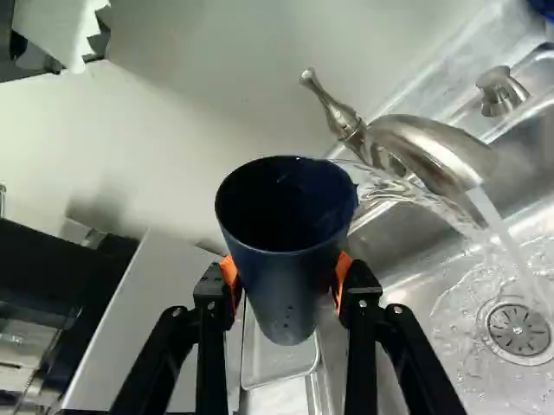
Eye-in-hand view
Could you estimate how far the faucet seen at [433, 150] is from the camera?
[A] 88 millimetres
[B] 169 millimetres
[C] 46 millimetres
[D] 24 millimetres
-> B
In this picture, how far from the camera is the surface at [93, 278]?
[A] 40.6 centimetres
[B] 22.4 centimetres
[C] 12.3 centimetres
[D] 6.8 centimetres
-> A
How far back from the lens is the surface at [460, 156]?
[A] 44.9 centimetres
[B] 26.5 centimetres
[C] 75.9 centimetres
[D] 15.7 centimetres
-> D
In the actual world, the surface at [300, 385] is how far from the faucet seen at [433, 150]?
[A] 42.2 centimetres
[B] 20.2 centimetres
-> A
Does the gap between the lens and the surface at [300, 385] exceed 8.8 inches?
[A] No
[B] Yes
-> B
